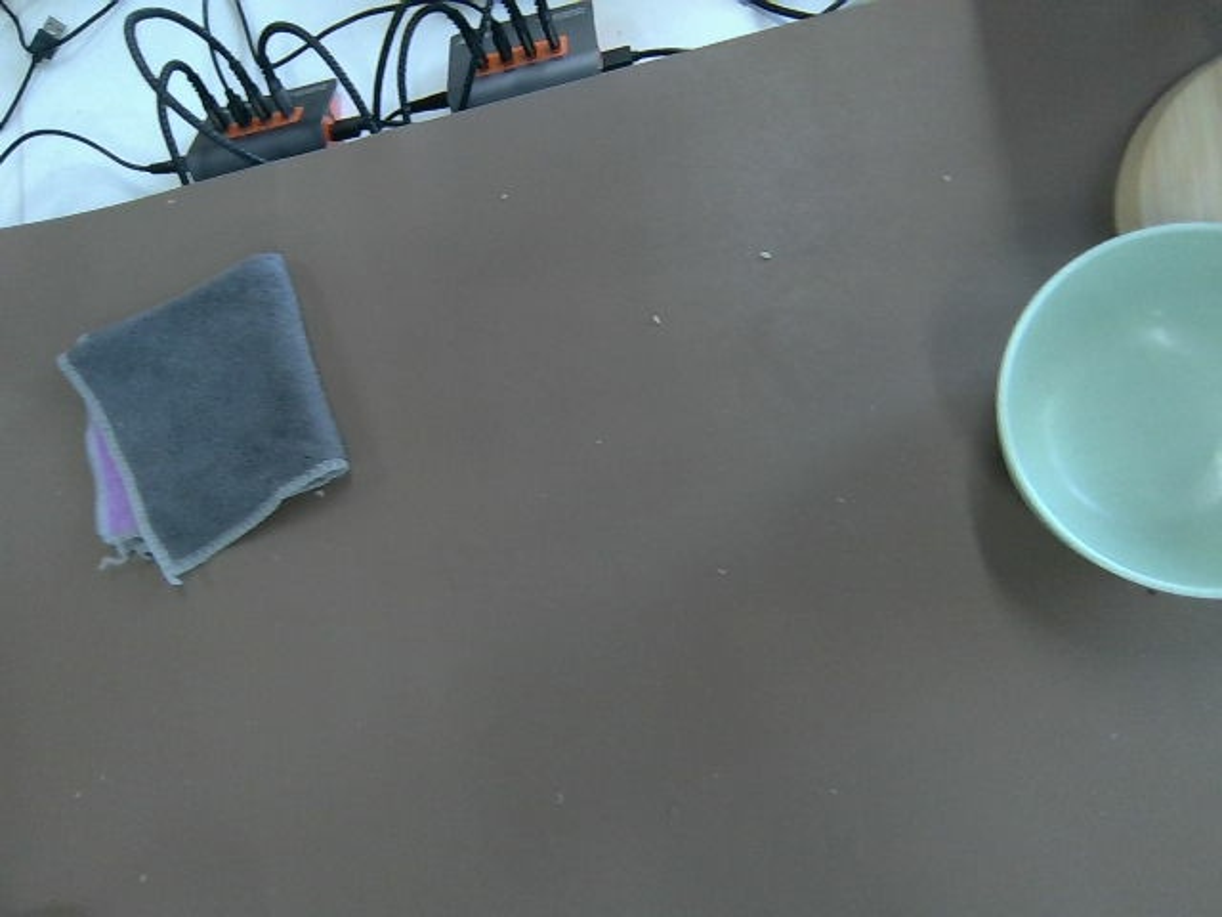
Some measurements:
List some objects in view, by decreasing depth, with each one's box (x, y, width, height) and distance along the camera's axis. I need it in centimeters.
- gray cloth: [59, 254, 289, 331]; 43.1 cm
- round wooden board: [1115, 57, 107, 176]; 36.2 cm
- light green bowl: [997, 224, 225, 374]; 35.5 cm

